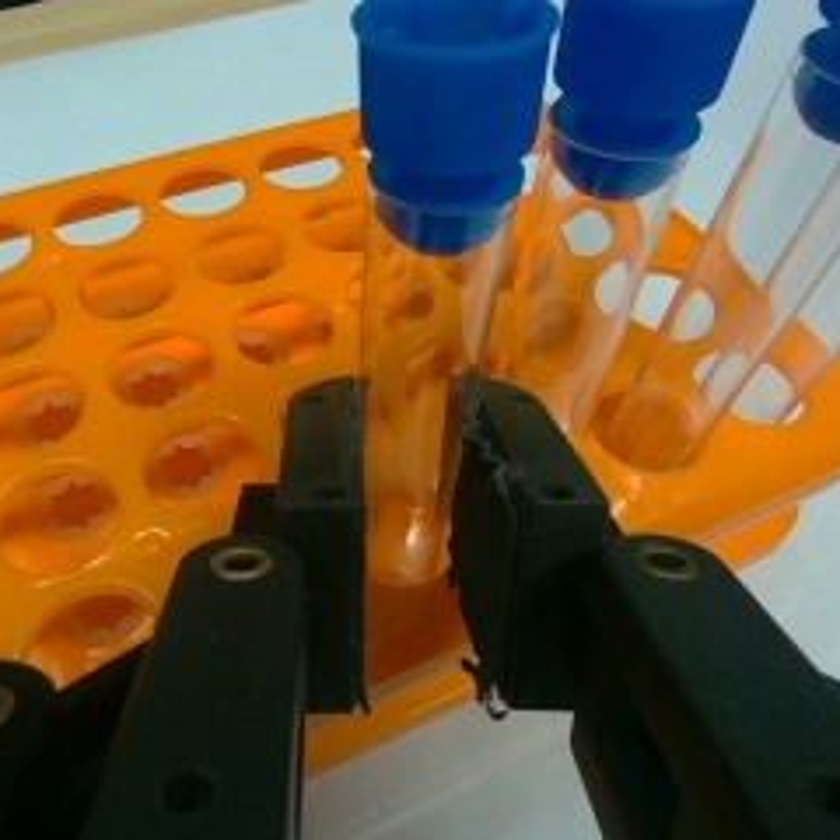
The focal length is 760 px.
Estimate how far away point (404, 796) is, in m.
0.132
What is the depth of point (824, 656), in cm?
14.8
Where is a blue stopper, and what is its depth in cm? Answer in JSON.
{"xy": [453, 57], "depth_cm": 5.3}
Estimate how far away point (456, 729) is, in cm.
13.8
